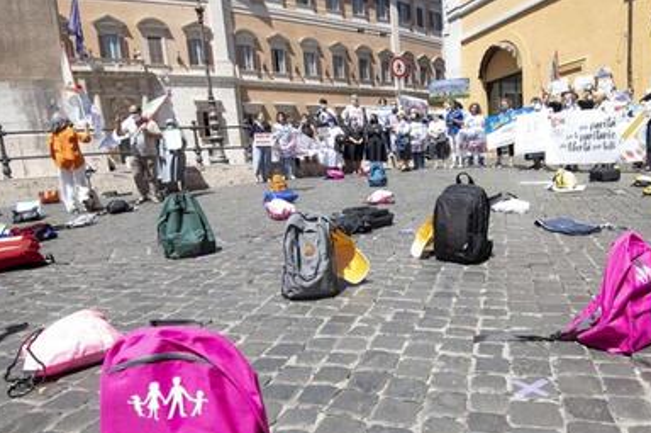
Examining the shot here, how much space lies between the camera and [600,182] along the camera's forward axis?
449 inches

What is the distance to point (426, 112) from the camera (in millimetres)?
20942

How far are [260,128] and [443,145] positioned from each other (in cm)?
669

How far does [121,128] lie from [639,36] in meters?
14.1

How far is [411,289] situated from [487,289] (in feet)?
2.24

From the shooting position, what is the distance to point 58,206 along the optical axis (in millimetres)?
14297

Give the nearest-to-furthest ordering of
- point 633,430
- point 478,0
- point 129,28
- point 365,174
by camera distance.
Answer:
point 633,430 < point 365,174 < point 478,0 < point 129,28

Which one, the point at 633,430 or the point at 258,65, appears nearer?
the point at 633,430

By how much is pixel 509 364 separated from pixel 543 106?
12699mm

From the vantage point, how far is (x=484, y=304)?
14.7 feet

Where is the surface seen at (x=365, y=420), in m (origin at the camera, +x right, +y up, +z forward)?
(0.20, -1.03, 2.83)

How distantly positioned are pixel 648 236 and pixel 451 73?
21435 mm

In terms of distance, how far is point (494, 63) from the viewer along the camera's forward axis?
23867 millimetres

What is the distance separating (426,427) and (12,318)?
3981 mm

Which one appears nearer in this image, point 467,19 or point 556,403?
point 556,403

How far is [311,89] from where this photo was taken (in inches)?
1967

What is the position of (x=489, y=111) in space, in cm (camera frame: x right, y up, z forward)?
(731, 467, 2509)

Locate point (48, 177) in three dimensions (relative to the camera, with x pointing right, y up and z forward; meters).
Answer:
(-6.75, 0.92, 15.10)

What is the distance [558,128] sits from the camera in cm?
1333

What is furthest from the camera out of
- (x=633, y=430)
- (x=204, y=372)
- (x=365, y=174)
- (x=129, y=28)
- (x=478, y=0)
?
(x=129, y=28)

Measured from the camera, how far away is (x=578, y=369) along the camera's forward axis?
3.13 m

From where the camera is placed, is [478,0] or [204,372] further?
[478,0]

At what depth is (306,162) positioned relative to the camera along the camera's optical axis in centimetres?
1975
